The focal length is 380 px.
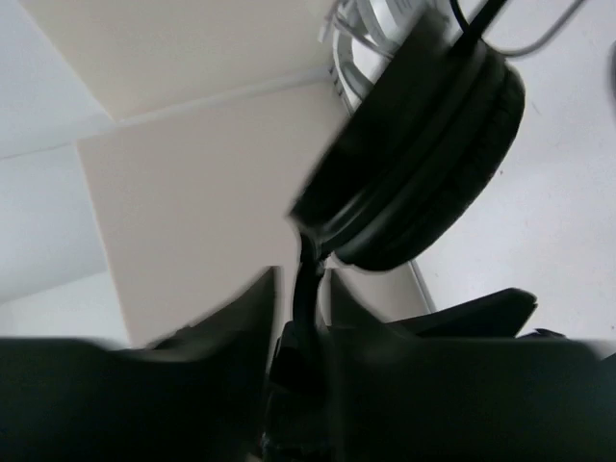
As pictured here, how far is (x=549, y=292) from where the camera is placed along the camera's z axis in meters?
0.447

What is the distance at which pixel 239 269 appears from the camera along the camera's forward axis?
2.493 ft

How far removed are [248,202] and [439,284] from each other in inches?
16.17

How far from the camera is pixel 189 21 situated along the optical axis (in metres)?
0.601

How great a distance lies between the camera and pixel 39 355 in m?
0.033

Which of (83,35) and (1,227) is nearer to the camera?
(83,35)

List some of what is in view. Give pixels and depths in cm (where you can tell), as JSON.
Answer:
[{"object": "round black ear cup", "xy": [423, 154], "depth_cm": 10.2}, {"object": "thin black headband stem", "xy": [306, 279]}]

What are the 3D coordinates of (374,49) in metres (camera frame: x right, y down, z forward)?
(0.078, -0.239, 0.502)

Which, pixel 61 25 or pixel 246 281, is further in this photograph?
pixel 246 281

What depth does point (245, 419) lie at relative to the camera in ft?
0.289

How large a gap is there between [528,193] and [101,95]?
72.0 centimetres

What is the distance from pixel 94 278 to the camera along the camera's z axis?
1.224m

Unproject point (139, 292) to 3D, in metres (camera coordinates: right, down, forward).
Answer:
(-0.338, 0.122, 0.716)

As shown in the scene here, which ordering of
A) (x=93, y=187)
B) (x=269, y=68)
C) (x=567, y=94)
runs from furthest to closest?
(x=269, y=68)
(x=93, y=187)
(x=567, y=94)

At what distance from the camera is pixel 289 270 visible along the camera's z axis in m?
0.777

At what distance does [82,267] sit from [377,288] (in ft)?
3.398

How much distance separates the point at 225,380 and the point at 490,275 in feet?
1.774

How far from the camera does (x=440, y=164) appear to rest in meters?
0.102
